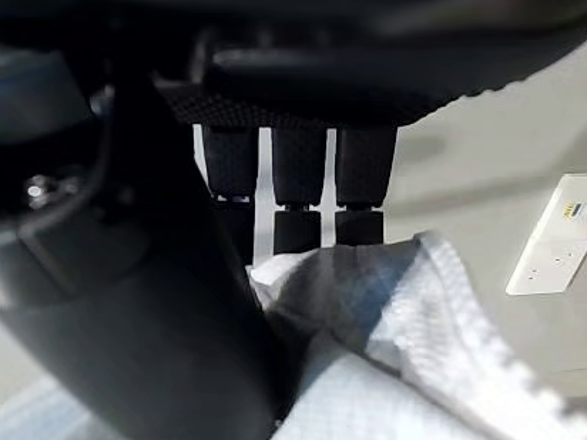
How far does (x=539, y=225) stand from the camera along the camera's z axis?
0.471m

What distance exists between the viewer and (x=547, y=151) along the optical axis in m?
0.427

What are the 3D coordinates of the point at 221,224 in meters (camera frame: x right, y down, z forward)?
(-0.012, 0.001, 0.072)

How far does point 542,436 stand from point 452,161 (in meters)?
0.381

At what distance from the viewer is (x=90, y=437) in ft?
0.327

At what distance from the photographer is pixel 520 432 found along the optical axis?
0.194ft

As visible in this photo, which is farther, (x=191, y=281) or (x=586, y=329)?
(x=586, y=329)

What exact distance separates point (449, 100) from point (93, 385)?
0.253 feet

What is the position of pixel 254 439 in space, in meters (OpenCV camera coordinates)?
(-0.008, 0.043, 0.081)

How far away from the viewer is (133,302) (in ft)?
0.192

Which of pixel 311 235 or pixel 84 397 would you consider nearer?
pixel 84 397

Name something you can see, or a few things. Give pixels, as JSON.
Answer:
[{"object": "white socket plate", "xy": [566, 232]}]

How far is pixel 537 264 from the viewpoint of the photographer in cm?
49.7

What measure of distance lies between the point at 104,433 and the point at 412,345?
0.259 ft

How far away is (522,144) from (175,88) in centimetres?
42.4

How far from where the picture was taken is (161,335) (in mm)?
63

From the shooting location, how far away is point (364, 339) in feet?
0.263
